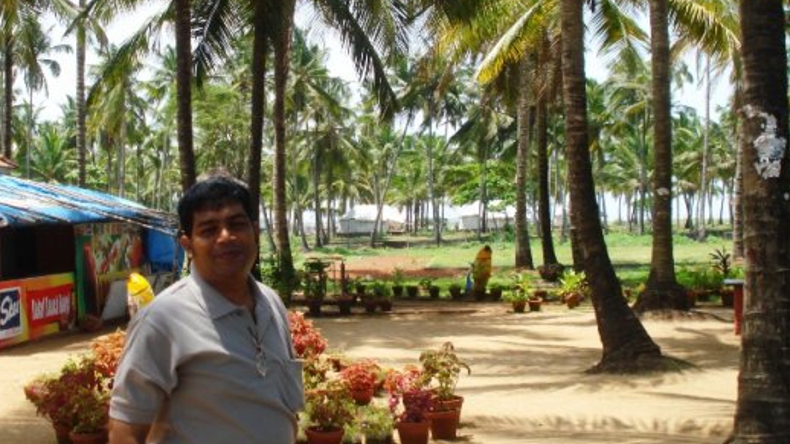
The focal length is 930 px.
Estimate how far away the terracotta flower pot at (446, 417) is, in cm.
688.7
